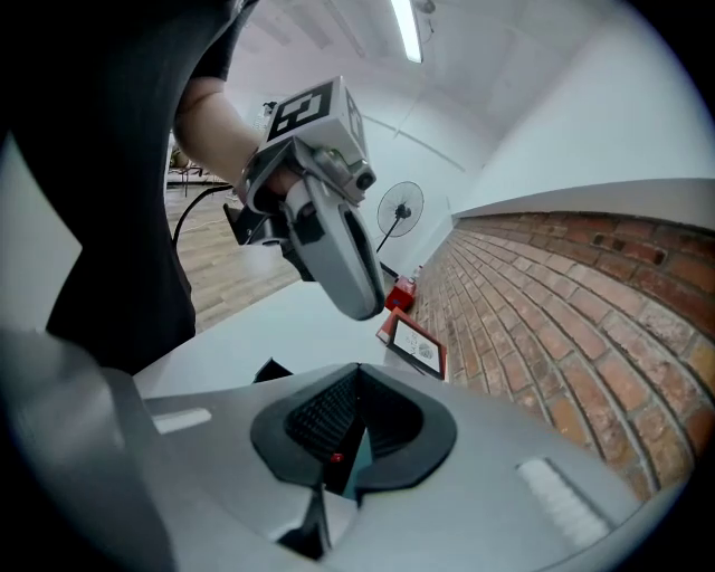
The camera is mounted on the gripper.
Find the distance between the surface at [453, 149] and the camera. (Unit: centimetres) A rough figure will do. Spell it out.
One hundred ninety-four centimetres.
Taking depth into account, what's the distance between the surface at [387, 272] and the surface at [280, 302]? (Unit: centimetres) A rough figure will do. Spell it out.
Two hundred sixty-seven centimetres.
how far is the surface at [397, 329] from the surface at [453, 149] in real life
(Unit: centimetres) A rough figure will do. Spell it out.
Two hundred eighty-eight centimetres.
